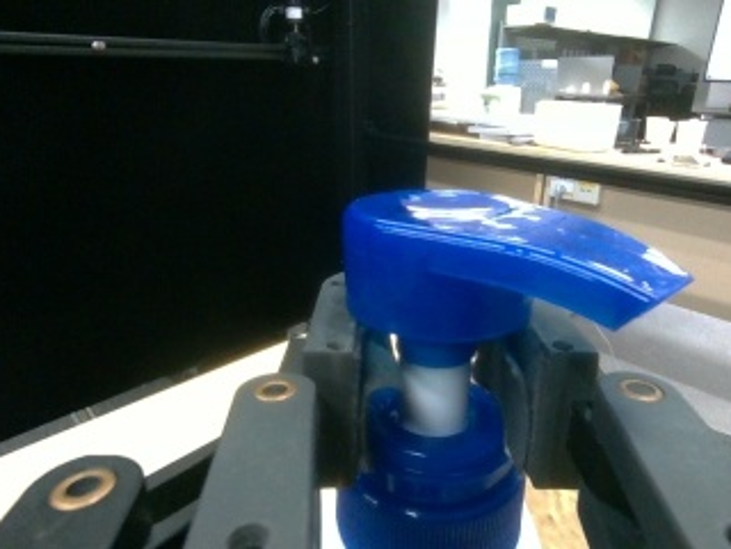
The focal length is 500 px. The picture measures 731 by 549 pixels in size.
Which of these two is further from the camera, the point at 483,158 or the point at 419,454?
the point at 483,158

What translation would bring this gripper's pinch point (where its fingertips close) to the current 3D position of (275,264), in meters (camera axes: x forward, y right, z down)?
(1.463, -0.295, -0.039)

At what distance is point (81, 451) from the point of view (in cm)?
51.4

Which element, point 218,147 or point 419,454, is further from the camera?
point 218,147

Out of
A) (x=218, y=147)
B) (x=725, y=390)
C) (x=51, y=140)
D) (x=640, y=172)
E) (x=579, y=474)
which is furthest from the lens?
(x=725, y=390)

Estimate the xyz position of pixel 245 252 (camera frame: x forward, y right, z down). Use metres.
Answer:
(1.497, -0.356, -0.065)

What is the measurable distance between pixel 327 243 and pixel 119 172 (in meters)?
0.67

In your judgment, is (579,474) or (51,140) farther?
(51,140)

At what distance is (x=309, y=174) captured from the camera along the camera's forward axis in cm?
154.7

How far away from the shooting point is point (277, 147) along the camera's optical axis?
1.46 metres

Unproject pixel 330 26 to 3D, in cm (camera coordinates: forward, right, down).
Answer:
(140.7, -9.9, -70.3)

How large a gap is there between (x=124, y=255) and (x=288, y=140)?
0.55 metres

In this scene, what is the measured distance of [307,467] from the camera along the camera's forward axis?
0.186 ft

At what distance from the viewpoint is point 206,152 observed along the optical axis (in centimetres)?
133.0

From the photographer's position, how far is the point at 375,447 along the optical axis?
81 millimetres

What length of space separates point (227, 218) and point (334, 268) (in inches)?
17.28

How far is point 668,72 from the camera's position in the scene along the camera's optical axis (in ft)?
13.89

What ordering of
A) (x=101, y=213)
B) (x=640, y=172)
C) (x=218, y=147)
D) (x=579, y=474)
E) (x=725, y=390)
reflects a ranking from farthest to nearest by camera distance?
(x=725, y=390) > (x=218, y=147) > (x=101, y=213) > (x=640, y=172) > (x=579, y=474)

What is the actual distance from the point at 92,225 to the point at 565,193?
135.1 centimetres

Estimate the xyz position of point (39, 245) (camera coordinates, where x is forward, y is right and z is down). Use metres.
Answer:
(1.145, -0.739, -0.065)

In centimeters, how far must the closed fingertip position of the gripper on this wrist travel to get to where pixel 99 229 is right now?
129.2

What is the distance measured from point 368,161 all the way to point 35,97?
852 mm

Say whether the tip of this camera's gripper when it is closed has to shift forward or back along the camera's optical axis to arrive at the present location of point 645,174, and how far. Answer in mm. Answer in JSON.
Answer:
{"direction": "forward", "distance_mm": 882}

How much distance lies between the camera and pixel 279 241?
5.108 ft

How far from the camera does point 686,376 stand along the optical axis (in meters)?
1.66

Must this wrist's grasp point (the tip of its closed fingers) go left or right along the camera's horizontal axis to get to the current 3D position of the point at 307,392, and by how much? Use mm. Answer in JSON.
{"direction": "left", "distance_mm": 21}

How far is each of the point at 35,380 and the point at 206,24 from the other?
97.4 cm
